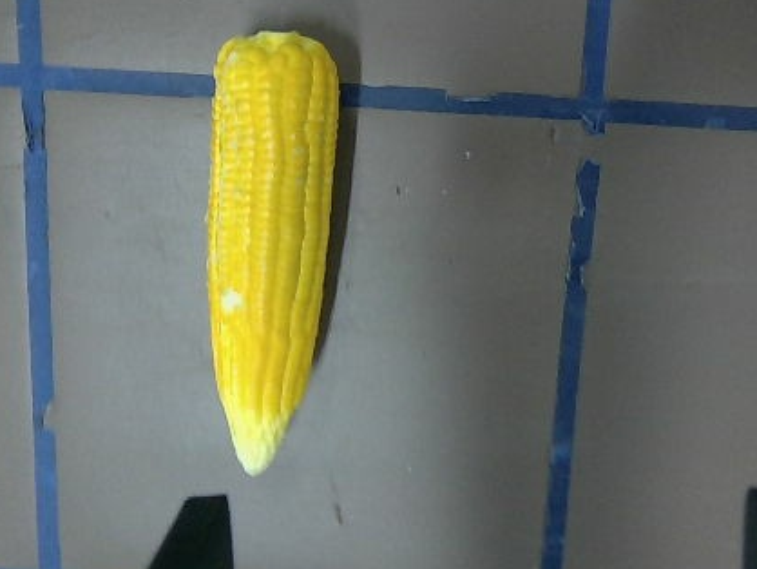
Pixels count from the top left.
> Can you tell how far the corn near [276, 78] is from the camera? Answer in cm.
31.3 centimeters
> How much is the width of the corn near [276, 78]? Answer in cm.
4.5 centimeters
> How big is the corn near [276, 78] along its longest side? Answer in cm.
18.1 centimeters
